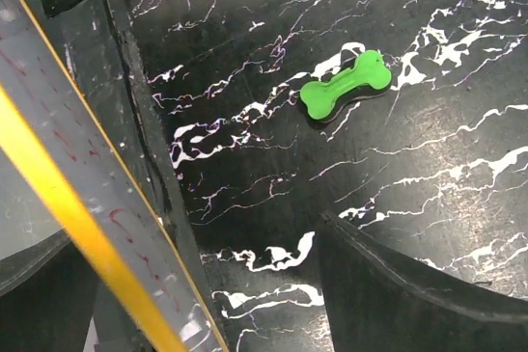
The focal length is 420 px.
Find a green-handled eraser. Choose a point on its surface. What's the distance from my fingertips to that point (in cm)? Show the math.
Where the fingertips would meet: at (192, 215), depth ≈ 14.9 cm
Green-handled eraser: at (360, 81), depth ≈ 34.7 cm
Forward = object depth - fingertip depth = 34.7 - 14.9 = 19.8 cm
Right of the fingertips ≈ 12.9 cm
Down from the fingertips ≈ -8.7 cm
Total distance = sqrt(forward^2 + right^2 + down^2) = sqrt(19.8^2 + 12.9^2 + (-8.7)^2) = 25.2 cm
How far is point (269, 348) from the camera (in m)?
0.391
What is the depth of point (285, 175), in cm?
39.3
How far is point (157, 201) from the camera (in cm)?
45.0
